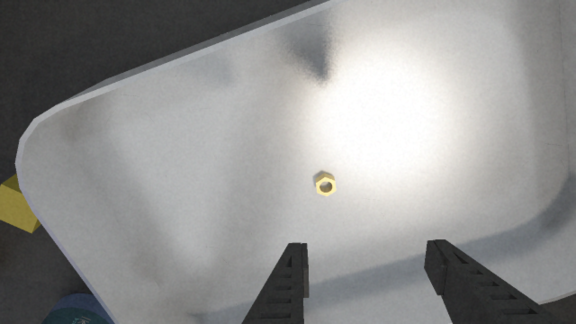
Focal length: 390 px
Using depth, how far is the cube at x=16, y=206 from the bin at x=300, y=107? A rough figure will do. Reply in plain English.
As the crow flies, the cube at x=16, y=206 to the bin at x=300, y=107 is 192 mm.

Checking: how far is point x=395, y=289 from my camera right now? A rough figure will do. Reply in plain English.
Looking through the camera, point x=395, y=289 is about 289 mm away.

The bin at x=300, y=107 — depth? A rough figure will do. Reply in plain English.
The bin at x=300, y=107 is at a depth of 245 mm.

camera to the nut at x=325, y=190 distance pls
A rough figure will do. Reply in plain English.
The nut at x=325, y=190 lies at roughly 266 mm from the camera.

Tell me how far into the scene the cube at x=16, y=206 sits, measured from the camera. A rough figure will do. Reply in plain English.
The camera's distance to the cube at x=16, y=206 comes out to 249 mm.

